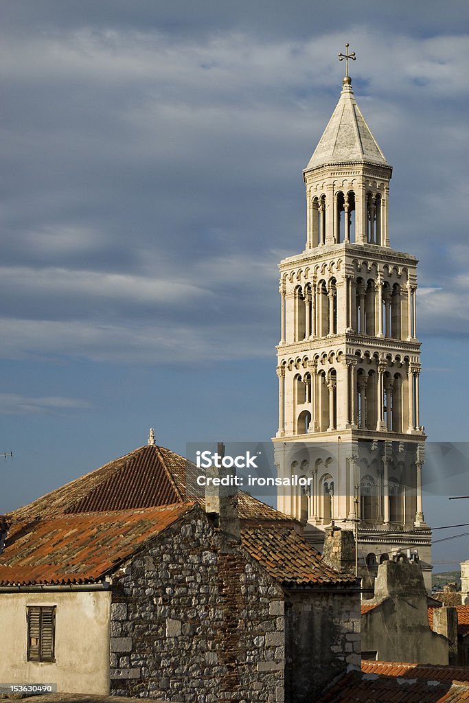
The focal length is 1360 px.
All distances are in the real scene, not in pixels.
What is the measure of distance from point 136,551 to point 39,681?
3105 mm

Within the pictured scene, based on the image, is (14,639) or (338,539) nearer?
(14,639)

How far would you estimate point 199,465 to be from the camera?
139ft

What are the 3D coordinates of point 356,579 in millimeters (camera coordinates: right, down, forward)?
(2764, 5147, 30750)

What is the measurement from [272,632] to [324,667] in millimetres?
3698

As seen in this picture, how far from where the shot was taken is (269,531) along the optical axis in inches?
1307

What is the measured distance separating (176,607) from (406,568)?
671 inches

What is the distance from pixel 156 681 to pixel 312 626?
5.85m

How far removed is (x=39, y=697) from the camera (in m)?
23.2

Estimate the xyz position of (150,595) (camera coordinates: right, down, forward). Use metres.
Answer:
(-1.57, 4.54, 25.31)

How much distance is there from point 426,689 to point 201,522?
714 centimetres

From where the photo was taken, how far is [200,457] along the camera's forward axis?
153 ft

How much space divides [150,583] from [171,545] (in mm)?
889

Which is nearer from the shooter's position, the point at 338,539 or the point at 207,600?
the point at 207,600

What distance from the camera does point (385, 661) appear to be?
120 feet

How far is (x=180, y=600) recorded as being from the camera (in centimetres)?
2588

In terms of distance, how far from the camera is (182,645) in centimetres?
2577

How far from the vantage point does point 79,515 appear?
31531mm

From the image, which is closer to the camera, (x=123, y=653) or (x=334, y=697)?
(x=123, y=653)

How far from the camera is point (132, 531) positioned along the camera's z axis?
2723cm

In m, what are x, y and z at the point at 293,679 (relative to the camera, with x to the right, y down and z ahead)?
(1.29, 7.18, 29.77)
